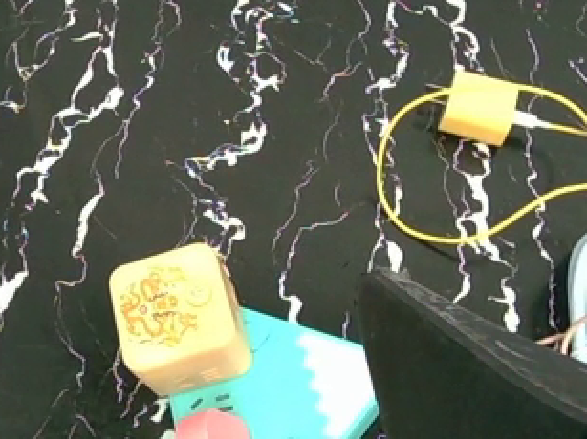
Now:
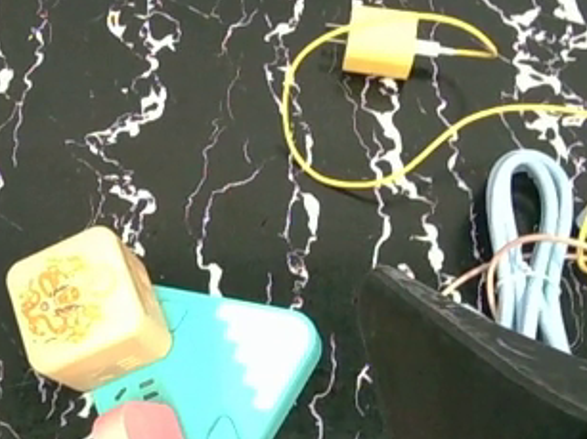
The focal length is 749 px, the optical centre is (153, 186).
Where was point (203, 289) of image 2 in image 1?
[283, 317]
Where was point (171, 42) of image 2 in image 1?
[275, 83]
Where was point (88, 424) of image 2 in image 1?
[161, 428]
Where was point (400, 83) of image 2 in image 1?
[493, 149]
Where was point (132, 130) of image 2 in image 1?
[230, 160]
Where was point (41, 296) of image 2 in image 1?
[140, 300]
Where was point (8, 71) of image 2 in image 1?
[119, 90]
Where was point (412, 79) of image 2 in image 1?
[505, 146]
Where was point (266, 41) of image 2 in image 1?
[367, 92]
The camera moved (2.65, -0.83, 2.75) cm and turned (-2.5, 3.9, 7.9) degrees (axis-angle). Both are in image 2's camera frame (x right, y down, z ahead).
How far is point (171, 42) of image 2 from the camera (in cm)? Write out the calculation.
Same point in image 1: (275, 83)
Lens distortion: small
Without the rotation = (275, 83) rotated by (2.5, -3.9, -7.9) degrees = (207, 38)
Shift in x = 207 - 171 = 36 px
Pixels from centre = 207 - 153 = 54 px
Depth = (focal length * move right - pixels from centre * move ahead) / shift = (749 * 2.65 - 54 * 2.75) / 36 = (1984.85 - 148.5) / 36 = 1836.35 / 36 = 51.0 cm
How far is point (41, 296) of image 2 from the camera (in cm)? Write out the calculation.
Same point in image 1: (140, 300)
Lens distortion: small
Without the rotation = (140, 300) rotated by (2.5, -3.9, -7.9) degrees = (103, 271)
Shift in x = 103 - 41 = 62 px
Pixels from centre = 103 - 153 = -50 px
Depth = (focal length * move right - pixels from centre * move ahead) / shift = (749 * 2.65 - (-50) * 2.75) / 62 = (1984.85 - (-137.5)) / 62 = 2122.35 / 62 = 34.2 cm
